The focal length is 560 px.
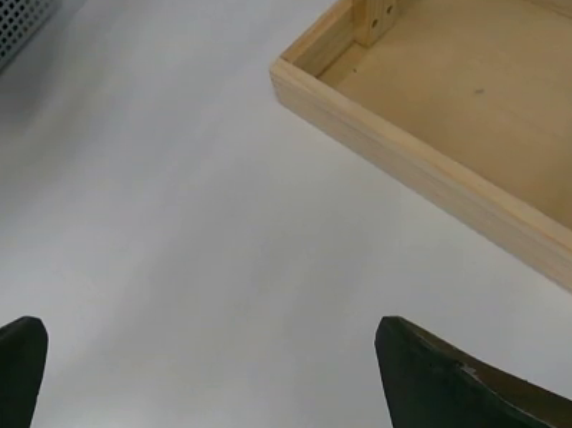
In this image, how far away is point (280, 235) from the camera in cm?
49.6

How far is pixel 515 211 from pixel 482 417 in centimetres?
35.6

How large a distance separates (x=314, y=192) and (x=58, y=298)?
258mm

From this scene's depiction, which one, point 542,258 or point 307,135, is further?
point 307,135

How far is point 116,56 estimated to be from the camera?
64.2 centimetres

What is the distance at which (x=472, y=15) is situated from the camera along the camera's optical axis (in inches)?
22.29

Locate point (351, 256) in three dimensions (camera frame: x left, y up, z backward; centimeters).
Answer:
(-5.4, -3.6, -47.6)

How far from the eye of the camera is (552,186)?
469 millimetres

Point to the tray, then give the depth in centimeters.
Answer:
(439, 198), 47.5 centimeters

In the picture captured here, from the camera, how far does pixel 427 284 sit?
454mm

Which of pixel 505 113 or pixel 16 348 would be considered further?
pixel 505 113

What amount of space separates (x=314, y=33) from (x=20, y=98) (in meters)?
0.357

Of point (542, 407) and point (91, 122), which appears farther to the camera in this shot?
point (91, 122)

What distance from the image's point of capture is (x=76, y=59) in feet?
2.147

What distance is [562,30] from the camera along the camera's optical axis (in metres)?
0.539

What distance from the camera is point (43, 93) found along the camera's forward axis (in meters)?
0.638

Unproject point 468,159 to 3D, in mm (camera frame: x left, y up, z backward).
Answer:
(-151, 45, -493)

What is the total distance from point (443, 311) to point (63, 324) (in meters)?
0.328
